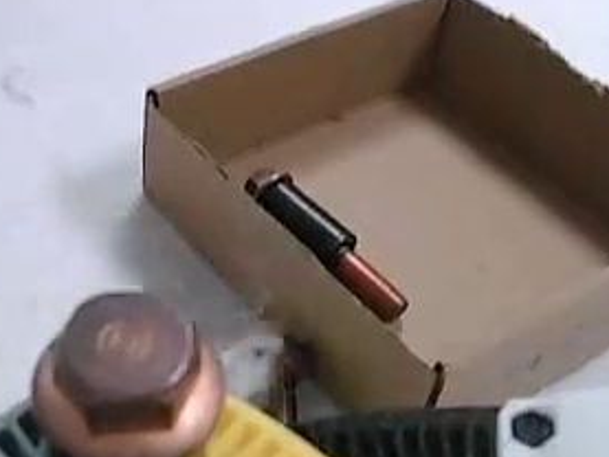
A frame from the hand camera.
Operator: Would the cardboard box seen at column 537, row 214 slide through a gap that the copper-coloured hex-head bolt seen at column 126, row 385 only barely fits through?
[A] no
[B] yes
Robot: A
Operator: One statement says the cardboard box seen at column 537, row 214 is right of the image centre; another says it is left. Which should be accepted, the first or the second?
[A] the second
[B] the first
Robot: B
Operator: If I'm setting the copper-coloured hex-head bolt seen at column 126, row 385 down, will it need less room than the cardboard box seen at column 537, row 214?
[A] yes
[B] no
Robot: A
